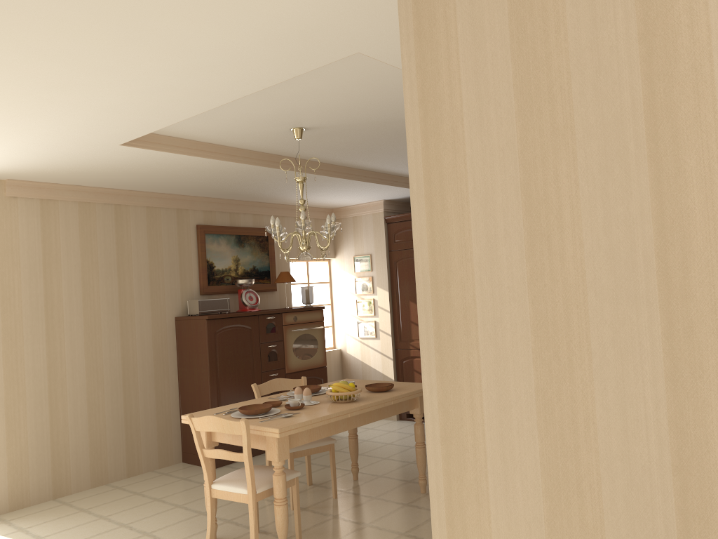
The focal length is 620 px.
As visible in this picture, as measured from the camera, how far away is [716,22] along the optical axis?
1.35 m

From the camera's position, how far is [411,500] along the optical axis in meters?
4.34

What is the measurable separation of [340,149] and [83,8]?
286 centimetres

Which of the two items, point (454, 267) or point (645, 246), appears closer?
point (645, 246)

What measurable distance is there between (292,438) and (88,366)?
8.12 ft

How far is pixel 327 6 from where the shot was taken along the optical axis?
2220mm

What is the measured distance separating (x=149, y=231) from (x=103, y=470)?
6.85 ft

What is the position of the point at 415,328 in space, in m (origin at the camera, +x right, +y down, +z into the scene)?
(0.62, 0.65, 6.88)

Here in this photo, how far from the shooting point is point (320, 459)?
18.3ft

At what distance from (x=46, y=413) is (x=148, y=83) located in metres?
3.18

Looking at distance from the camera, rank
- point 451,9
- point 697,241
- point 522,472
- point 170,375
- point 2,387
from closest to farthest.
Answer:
point 697,241 → point 522,472 → point 451,9 → point 2,387 → point 170,375

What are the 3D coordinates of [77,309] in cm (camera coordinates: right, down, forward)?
(-232, 33, 512)

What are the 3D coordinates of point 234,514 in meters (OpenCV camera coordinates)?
(-0.86, 1.69, 4.28)

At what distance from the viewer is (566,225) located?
5.16ft

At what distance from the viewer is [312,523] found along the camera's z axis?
4019 mm

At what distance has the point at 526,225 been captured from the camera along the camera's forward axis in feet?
5.39

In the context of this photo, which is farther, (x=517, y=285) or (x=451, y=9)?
(x=451, y=9)

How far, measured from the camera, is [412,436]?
621 centimetres

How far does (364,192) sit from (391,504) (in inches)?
128

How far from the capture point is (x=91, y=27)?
2.27m

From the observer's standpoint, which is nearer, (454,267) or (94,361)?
(454,267)

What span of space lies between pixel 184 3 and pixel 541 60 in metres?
1.24

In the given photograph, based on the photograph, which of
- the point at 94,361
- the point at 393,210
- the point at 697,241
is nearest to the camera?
the point at 697,241
